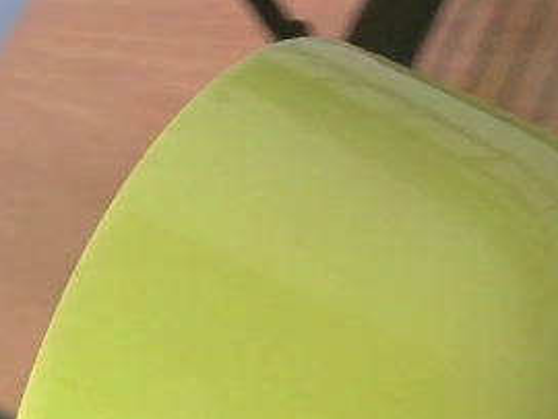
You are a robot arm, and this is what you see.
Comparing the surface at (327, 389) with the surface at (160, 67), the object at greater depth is the surface at (160, 67).
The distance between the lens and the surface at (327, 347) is 7.0 cm.
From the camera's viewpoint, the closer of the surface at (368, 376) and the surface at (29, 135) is the surface at (368, 376).
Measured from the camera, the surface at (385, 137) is 8.4 cm away.
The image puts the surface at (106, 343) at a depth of 7.0 cm.
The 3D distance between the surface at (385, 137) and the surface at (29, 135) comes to 48.7 cm.
